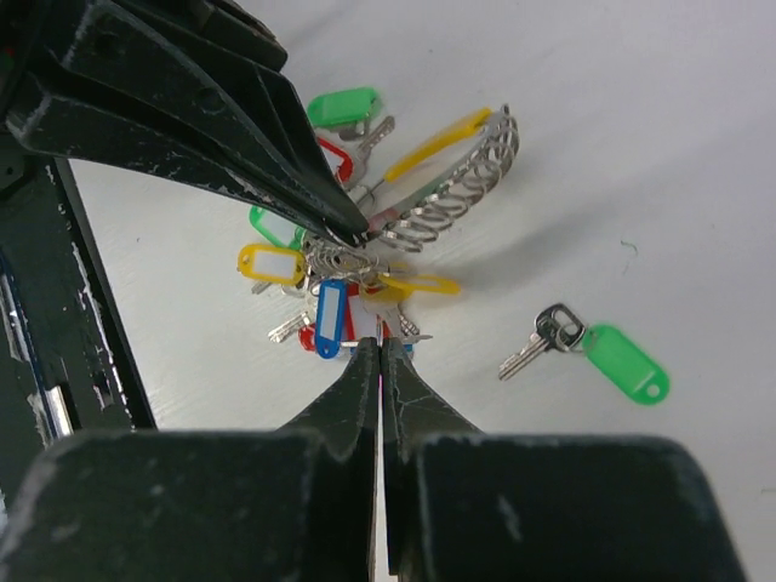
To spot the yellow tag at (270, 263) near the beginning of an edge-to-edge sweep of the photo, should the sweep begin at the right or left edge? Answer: left
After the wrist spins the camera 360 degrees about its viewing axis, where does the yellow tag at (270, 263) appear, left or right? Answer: left
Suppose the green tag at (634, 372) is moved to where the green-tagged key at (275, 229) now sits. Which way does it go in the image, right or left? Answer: left
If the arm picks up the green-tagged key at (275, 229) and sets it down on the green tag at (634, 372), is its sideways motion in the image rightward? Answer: yes
